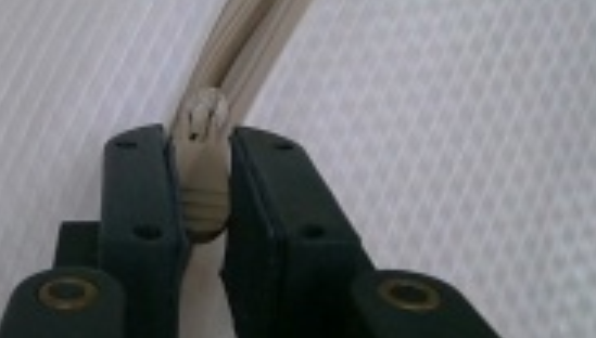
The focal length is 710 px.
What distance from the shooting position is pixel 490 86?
0.151 metres

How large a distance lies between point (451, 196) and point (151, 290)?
0.280ft

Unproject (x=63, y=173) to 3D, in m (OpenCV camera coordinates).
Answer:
(-0.040, 0.001, 0.117)

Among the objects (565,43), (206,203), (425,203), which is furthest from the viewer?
(565,43)

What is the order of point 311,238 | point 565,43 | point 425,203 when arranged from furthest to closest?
point 565,43 → point 425,203 → point 311,238

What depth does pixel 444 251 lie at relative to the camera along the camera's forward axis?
13.8 centimetres

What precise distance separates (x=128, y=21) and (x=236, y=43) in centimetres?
2.1

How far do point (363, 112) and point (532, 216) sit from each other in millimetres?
38

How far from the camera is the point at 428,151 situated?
0.143 meters

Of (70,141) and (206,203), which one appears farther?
(70,141)

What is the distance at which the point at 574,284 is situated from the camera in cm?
14.6

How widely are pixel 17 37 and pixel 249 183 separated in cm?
6.4

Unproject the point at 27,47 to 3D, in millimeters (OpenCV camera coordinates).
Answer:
(-49, -22, 121)

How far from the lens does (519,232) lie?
0.144 metres

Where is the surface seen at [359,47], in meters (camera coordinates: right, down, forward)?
(0.011, -0.024, 0.143)

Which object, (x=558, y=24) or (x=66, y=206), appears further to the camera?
(x=558, y=24)

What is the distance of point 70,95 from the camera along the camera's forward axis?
122mm

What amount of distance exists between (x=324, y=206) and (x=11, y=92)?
68 millimetres

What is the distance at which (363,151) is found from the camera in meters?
0.138

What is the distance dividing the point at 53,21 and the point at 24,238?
0.042 meters

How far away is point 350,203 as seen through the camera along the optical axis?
128 mm

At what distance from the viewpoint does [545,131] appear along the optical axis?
15.2 cm

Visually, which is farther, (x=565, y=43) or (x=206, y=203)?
(x=565, y=43)
